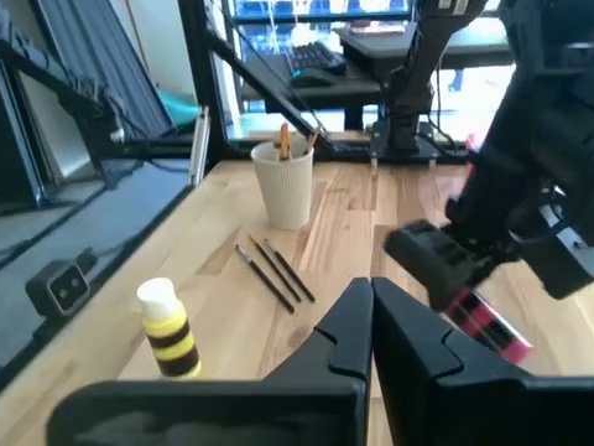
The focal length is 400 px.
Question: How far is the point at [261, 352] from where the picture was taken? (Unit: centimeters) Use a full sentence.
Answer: Seen from the camera, the point at [261, 352] lies at a depth of 39.0 centimeters.

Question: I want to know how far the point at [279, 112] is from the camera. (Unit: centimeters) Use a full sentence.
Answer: The distance between the lens and the point at [279, 112] is 73.8 centimeters.

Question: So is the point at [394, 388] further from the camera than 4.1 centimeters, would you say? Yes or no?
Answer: yes

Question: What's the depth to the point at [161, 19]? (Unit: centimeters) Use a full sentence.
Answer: The distance from the camera to the point at [161, 19] is 334.8 centimeters.

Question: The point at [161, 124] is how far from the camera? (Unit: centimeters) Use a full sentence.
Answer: In this image, the depth of the point at [161, 124] is roughly 346.8 centimeters.

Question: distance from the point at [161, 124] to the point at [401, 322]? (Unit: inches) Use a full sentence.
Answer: As the crow flies, the point at [161, 124] to the point at [401, 322] is 144.7 inches.

